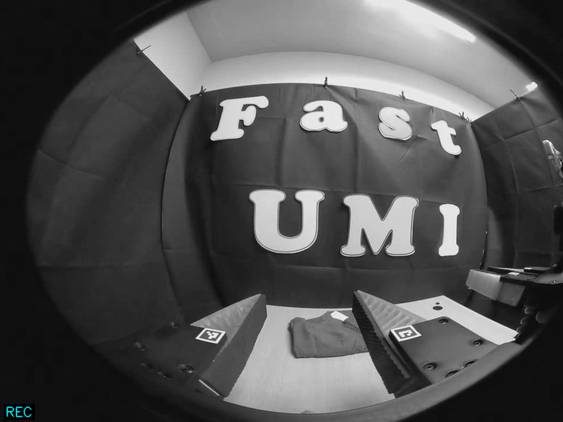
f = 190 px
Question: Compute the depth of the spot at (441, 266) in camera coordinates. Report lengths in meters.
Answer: 0.661

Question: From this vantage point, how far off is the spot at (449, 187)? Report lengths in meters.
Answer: 0.668

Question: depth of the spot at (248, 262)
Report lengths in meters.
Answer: 0.764

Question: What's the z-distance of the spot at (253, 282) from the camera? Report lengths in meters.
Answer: 0.758

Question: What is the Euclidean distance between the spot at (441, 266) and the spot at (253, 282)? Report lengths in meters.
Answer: 0.948

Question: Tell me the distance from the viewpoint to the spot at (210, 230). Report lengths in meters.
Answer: 0.779

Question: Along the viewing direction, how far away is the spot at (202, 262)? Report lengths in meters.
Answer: 0.771

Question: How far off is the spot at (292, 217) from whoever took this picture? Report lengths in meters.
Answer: 0.773

